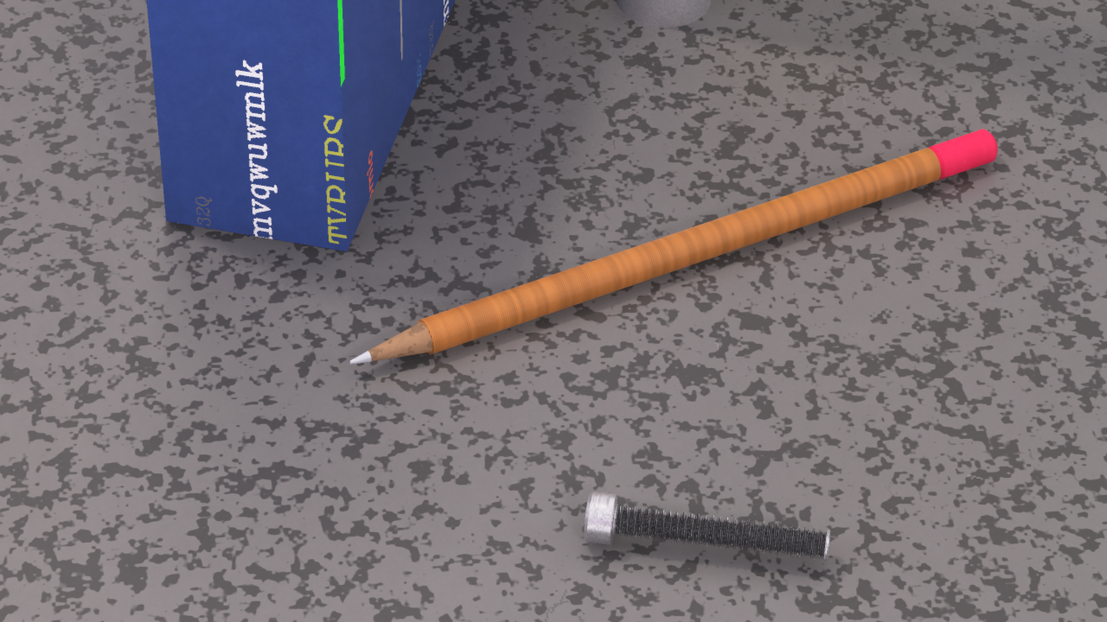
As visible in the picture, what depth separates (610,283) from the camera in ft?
2.041

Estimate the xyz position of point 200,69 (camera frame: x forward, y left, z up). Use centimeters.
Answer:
(61.0, 6.8, 4.7)

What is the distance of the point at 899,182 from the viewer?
64.5cm

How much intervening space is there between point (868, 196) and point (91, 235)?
157 millimetres

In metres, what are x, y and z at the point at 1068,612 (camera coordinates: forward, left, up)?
(0.566, -0.092, -0.054)

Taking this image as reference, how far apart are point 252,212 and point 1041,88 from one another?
0.173m

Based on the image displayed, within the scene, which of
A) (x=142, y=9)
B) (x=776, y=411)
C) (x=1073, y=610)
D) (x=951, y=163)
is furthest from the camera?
(x=142, y=9)

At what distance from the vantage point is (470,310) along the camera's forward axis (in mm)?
612

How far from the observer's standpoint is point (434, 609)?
0.564 meters

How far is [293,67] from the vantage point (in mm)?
605

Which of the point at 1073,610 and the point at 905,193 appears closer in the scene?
the point at 1073,610

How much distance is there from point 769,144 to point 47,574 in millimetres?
184

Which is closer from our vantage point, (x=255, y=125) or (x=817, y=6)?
(x=255, y=125)

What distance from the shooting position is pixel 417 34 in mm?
663

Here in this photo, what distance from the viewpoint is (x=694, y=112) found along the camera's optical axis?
26.34 inches

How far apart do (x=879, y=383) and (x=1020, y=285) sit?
0.042 metres

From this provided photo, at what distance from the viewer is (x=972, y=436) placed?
23.56 inches
